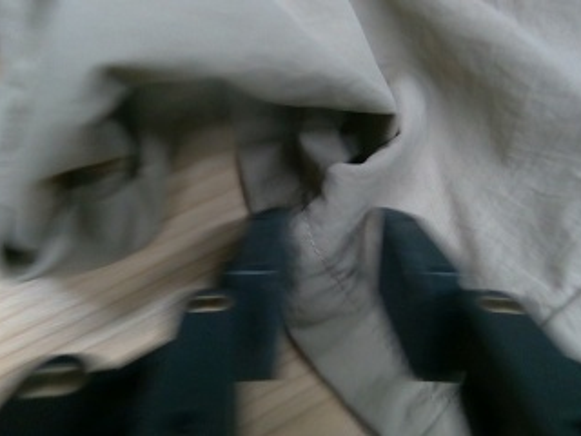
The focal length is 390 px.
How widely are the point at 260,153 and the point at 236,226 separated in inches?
1.05

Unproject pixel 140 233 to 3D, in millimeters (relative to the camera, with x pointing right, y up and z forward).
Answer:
(-39, -4, 102)

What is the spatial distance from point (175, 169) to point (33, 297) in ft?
0.177

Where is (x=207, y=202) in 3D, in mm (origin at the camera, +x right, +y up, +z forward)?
(-23, 4, 111)

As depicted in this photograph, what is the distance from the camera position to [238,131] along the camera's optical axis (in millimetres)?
123

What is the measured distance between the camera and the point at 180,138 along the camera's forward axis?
0.118m

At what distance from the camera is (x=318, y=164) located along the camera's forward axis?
0.121m

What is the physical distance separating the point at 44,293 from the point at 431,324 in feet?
0.332

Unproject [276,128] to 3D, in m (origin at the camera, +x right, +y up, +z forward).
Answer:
(-0.004, 0.029, 0.128)

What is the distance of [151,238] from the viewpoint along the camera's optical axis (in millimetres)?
103

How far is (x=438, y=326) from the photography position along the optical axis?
75 millimetres

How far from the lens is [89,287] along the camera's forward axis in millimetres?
106

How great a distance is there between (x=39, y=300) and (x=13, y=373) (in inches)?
0.77

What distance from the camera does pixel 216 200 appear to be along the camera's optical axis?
11.2cm

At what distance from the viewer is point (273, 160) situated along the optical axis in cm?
12.4

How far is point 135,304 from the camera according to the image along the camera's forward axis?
0.340 feet
